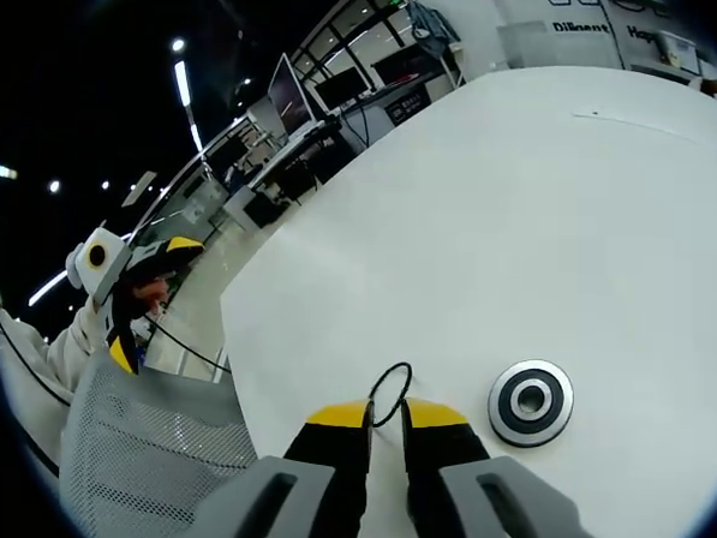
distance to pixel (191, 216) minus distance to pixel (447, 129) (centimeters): 406.4
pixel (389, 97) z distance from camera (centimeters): 168.4
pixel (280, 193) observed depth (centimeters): 363.5
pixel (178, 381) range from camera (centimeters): 21.5
